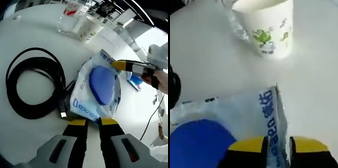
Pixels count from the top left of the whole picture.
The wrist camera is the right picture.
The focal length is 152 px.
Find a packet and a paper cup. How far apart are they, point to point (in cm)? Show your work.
Packet: pixel (252, 117), depth ≈ 14.8 cm
Paper cup: pixel (265, 24), depth ≈ 16.0 cm
Difference across the image ≈ 9.9 cm
Depth difference = 16.0 - 14.8 = 1.2 cm
Total distance = sqrt(difference across the image^2 + depth difference^2) = sqrt(9.9^2 + 1.2^2) = 10.0 cm
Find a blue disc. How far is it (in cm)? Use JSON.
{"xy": [193, 150], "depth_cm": 12.5}
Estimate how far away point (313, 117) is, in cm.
14.3
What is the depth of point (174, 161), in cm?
11.6
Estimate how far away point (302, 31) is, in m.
0.239
